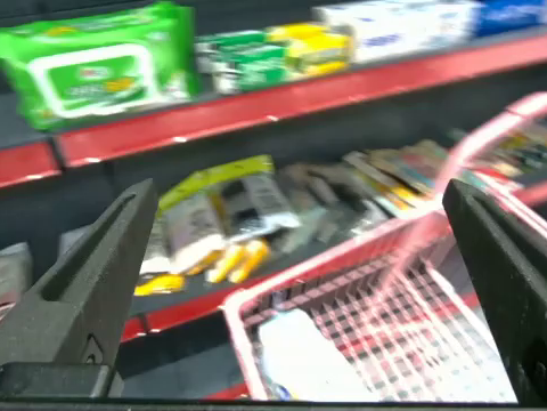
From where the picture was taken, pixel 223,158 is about 34.0 in away.
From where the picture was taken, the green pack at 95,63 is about 15.1 in away.
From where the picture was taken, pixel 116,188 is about 32.3 in away.
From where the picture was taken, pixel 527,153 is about 38.4 in away.
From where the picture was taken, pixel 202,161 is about 33.5 in away.
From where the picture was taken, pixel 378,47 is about 20.1 in away.
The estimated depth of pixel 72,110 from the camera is 16.2 in.
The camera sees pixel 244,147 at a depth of 34.0 in.
